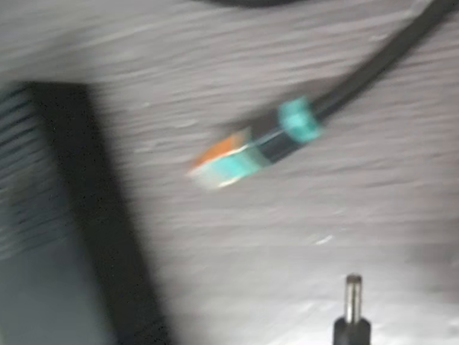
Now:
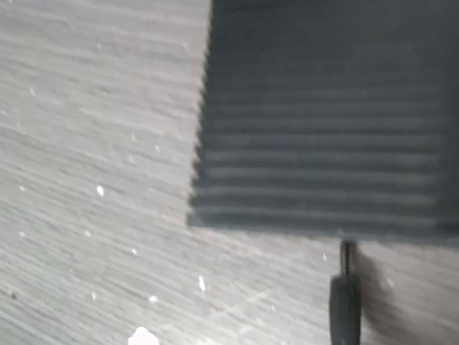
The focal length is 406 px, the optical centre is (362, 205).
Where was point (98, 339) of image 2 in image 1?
out of view
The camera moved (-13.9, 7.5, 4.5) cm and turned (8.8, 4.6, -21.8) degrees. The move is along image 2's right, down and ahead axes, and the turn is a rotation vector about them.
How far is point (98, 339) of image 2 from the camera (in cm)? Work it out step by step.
Same point in image 1: out of view, so can't triangulate
Depth by eye ≈ 13.3 cm
